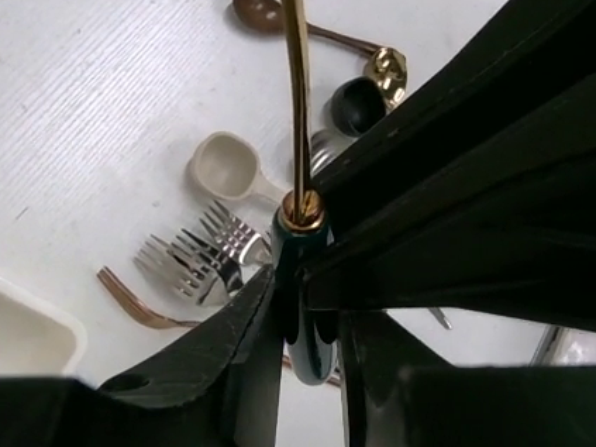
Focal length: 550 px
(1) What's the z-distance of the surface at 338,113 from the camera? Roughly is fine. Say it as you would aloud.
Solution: Seventeen inches.
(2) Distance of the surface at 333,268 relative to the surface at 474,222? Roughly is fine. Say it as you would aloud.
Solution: One inch.
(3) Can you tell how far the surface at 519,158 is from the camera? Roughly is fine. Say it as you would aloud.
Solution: Three inches.
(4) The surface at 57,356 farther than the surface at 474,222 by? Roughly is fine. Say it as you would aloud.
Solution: Eleven inches.
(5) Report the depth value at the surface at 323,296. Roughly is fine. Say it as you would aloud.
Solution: Four inches.
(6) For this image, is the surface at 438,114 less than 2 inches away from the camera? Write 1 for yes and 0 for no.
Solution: 0
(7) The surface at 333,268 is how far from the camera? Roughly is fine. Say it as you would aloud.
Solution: Four inches.
